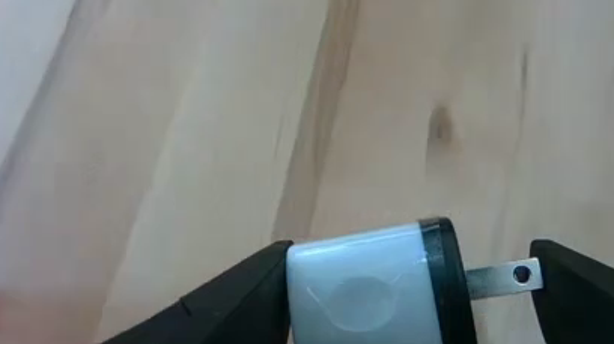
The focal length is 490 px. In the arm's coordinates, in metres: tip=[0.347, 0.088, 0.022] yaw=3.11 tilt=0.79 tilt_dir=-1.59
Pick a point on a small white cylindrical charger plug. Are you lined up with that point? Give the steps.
Small white cylindrical charger plug: at (370, 299)
Going straight down, the gripper lands at: (416, 257)
Gap right in the image ≈ -0.010 m
Gap up in the image ≈ -0.012 m
Image right, in the arm's axes = (cos(yaw), sin(yaw)) = (cos(3.11), sin(3.11)) = (-1.000, 0.032)
Image up, in the arm's axes = (-sin(yaw), cos(yaw)) = (-0.032, -1.000)
Move = gap right * image right + gap up * image up = -0.010 * (-1.000, 0.032) + (-0.012) * (-0.032, -1.000) = (0.010, 0.012) m
New position = tip + move = (0.347, 0.088) + (0.010, 0.012) = (0.357, 0.100) m
Distance to move = sqrt(0.010^2 + 0.012^2) = 0.016 m
Lined up (within 0.02 m)? 0.016 < 0.02, so yes
